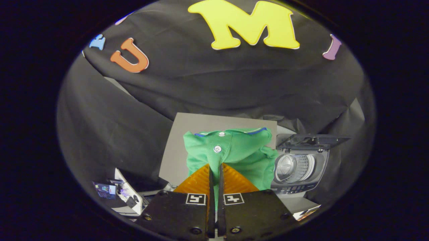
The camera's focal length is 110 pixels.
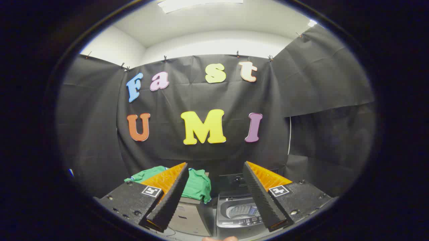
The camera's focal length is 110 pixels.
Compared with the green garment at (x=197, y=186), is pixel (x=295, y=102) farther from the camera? yes
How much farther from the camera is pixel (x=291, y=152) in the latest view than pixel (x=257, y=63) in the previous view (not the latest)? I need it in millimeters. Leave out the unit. 376
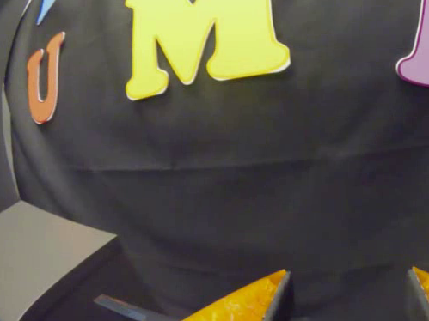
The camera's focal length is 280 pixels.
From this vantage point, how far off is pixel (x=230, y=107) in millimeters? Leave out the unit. 498
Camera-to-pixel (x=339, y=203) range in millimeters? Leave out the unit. 499
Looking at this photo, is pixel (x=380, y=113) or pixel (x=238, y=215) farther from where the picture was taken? pixel (x=238, y=215)
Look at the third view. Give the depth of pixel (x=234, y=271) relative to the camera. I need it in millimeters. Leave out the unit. 700
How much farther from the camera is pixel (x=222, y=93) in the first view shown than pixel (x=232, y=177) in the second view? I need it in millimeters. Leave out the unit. 269
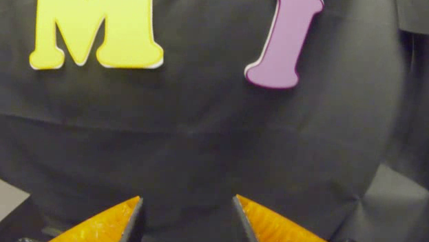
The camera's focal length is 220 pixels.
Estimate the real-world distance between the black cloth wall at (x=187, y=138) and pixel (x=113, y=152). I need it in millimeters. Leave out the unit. 214
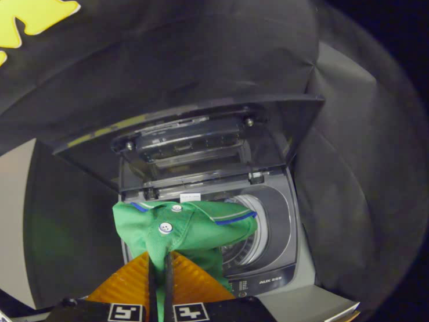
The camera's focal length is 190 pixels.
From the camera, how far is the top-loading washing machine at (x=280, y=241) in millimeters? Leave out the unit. 314
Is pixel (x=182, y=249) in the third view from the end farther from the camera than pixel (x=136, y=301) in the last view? yes
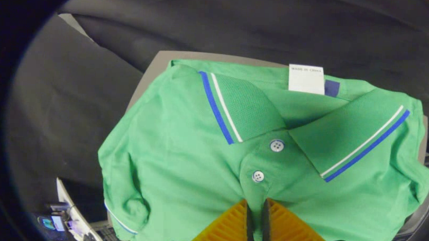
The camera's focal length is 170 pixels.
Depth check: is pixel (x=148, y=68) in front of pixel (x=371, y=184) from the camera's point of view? no
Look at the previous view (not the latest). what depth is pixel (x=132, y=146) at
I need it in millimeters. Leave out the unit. 244
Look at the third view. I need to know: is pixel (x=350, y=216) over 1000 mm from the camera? no
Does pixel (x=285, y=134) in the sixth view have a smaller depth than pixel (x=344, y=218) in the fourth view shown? yes
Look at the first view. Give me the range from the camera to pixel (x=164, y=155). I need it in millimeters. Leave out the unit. 348
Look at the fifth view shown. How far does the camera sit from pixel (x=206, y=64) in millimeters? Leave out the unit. 572
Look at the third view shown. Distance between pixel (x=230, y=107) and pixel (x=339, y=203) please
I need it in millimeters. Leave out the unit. 302
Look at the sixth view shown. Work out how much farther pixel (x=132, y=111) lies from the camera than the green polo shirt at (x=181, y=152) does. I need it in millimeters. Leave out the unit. 35
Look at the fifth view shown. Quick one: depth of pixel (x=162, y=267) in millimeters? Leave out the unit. 110
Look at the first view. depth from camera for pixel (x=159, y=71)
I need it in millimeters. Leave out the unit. 514
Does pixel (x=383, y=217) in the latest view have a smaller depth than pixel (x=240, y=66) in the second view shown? yes
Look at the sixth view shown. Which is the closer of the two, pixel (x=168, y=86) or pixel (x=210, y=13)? pixel (x=168, y=86)
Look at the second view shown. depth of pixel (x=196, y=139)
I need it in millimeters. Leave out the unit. 840
